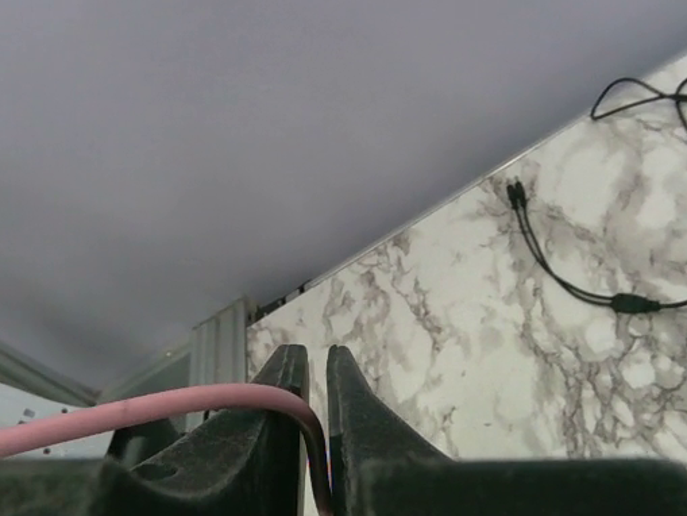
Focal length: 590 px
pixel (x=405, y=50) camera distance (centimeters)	60.2
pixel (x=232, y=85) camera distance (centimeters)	60.1
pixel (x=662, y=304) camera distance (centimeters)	43.4
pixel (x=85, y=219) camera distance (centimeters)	67.1
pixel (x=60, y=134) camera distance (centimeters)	60.6
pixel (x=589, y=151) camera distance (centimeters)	58.4
